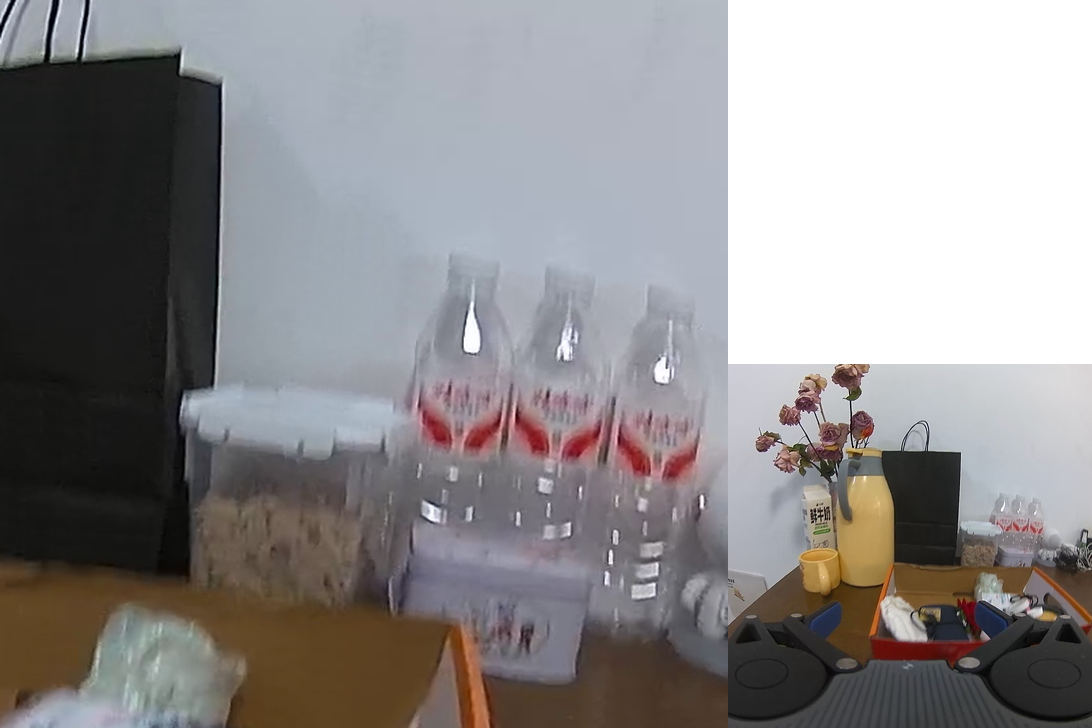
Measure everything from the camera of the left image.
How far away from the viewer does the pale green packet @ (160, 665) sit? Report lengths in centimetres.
Somewhere near 37.6cm.
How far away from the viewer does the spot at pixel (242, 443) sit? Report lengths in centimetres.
Somewhere near 54.3cm.
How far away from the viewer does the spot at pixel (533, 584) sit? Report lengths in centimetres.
Somewhere near 54.7cm.
